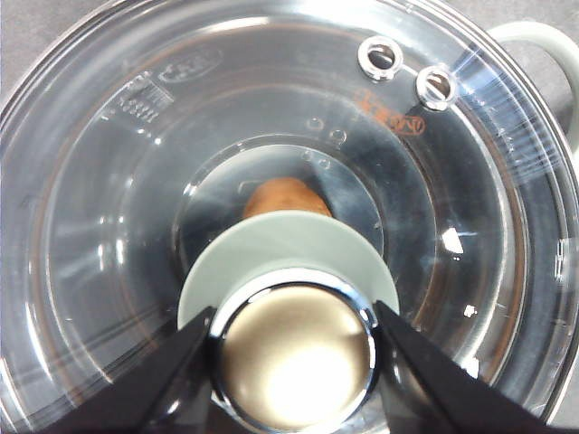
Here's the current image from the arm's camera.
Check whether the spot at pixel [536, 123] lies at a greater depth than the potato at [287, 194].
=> No
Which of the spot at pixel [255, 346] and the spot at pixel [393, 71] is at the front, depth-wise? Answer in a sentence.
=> Of the spot at pixel [255, 346] and the spot at pixel [393, 71], nearest the camera position is the spot at pixel [255, 346].
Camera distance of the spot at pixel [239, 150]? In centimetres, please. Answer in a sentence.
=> Seen from the camera, the spot at pixel [239, 150] lies at a depth of 25.3 centimetres.
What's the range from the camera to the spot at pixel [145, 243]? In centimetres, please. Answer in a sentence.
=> The picture puts the spot at pixel [145, 243] at a depth of 24.3 centimetres.
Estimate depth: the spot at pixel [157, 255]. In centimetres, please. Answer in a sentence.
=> The distance from the camera to the spot at pixel [157, 255] is 25.0 centimetres.
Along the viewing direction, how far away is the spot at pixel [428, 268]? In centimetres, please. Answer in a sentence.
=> From the viewpoint of this photo, the spot at pixel [428, 268] is 25.3 centimetres away.
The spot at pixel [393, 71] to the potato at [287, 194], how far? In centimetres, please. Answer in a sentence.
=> A string stretched from the spot at pixel [393, 71] to the potato at [287, 194] would measure 8.4 centimetres.
